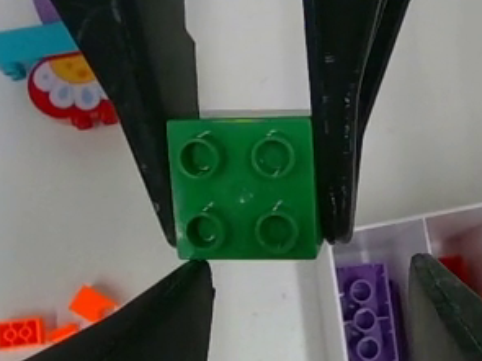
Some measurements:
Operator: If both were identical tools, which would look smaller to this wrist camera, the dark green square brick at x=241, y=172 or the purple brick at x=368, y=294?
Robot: the purple brick
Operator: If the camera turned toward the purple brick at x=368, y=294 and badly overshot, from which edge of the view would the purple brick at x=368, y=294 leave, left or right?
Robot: left
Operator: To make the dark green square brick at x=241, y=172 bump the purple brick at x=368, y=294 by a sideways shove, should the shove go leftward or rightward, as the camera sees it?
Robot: rightward
